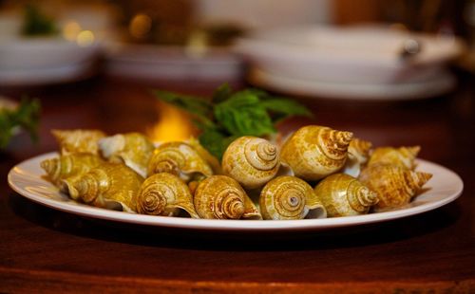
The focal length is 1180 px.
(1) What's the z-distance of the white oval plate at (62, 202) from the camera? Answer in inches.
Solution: 29.6 inches.
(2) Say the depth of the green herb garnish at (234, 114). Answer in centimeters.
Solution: 82.3 centimeters.
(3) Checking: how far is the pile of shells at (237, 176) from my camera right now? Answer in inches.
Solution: 29.6 inches.
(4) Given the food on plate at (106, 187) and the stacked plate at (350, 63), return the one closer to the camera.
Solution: The food on plate.
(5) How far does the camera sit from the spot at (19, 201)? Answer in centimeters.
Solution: 85.0 centimeters.
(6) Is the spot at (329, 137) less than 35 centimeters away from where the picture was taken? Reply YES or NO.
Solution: NO.
